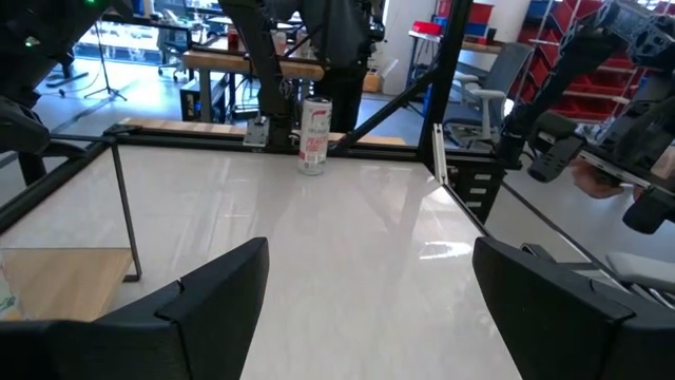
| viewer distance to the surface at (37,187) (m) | 0.53 |
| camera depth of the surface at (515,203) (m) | 2.66 |
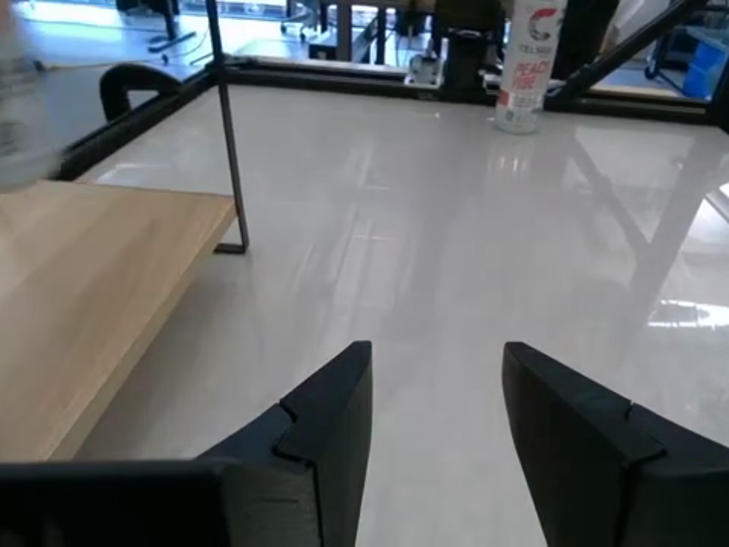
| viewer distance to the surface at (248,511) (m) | 0.04 |
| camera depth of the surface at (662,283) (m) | 0.37 |
